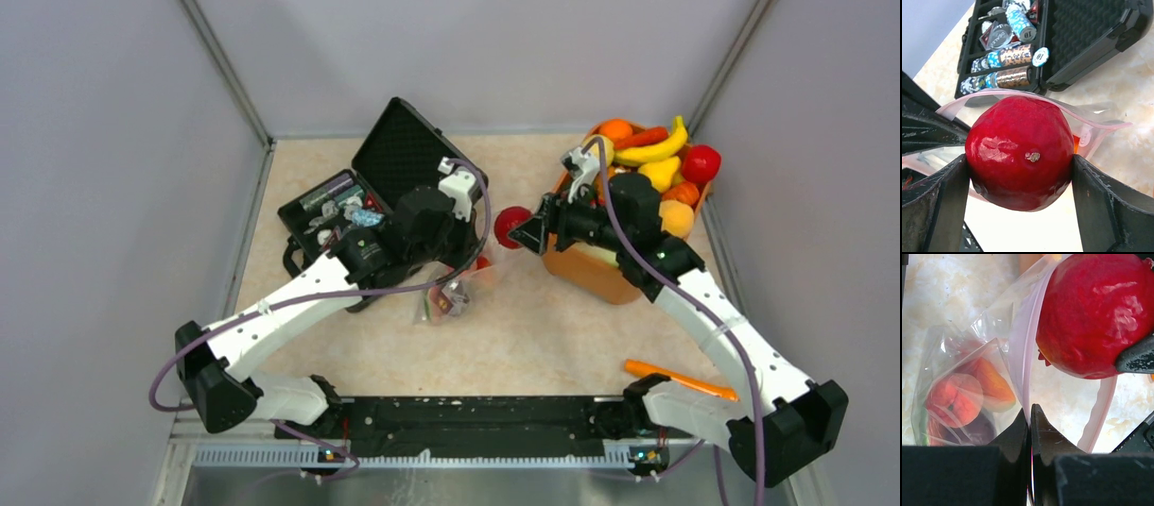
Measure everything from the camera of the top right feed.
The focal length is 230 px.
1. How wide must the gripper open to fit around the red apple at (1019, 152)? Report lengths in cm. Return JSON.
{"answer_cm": 6.2}
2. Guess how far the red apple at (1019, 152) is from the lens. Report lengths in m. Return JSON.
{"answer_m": 0.119}
